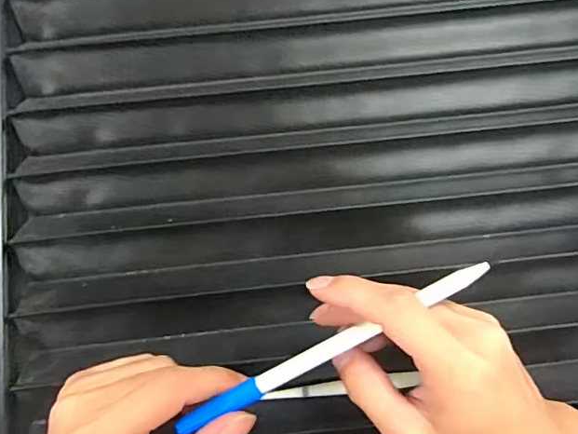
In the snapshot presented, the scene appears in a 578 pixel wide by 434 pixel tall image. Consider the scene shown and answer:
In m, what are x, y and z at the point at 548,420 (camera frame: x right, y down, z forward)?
(0.134, 0.104, 0.244)

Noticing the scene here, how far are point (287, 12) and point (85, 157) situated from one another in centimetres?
18.0

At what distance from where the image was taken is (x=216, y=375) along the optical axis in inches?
9.98

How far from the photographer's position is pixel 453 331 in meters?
0.225

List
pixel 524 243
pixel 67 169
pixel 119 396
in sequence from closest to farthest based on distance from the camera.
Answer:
pixel 119 396
pixel 524 243
pixel 67 169

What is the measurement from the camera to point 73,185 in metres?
0.381

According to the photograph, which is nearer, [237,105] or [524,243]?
[524,243]

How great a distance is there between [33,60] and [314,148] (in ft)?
0.683

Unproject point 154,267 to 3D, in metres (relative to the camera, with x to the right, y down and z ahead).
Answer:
(-0.090, 0.037, 0.366)

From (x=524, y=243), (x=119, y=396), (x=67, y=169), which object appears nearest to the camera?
(x=119, y=396)

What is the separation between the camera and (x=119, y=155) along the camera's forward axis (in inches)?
15.21

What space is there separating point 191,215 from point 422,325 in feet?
0.666

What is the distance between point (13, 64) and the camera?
15.79 inches

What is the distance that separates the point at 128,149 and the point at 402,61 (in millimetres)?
206

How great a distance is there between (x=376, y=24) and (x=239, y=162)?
0.467 ft

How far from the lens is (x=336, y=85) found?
394 mm

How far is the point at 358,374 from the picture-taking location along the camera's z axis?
0.826 ft

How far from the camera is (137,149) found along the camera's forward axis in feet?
1.273

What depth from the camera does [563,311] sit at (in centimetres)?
31.9

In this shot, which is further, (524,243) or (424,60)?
(424,60)

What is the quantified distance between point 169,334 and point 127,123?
15.4 cm

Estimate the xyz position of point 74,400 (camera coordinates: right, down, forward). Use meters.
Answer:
(-0.098, 0.085, 0.241)

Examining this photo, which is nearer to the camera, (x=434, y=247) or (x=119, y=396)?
(x=119, y=396)
